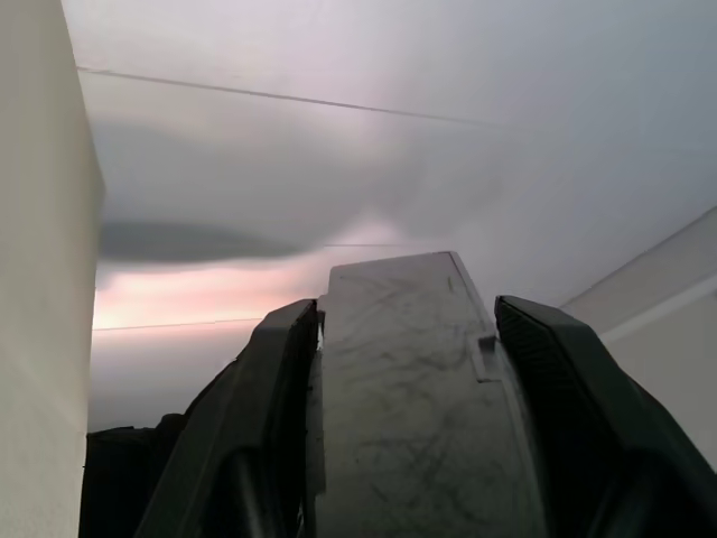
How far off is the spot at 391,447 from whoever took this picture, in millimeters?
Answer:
The camera is 69 mm from the spot at 391,447.
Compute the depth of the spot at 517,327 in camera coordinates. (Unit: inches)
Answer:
Roughly 3 in from the viewpoint.
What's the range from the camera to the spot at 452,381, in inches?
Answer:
That's 3 in.
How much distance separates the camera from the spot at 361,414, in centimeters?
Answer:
About 7 cm from the camera.
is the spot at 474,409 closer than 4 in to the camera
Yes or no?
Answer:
yes
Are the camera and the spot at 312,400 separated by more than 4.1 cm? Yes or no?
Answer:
yes
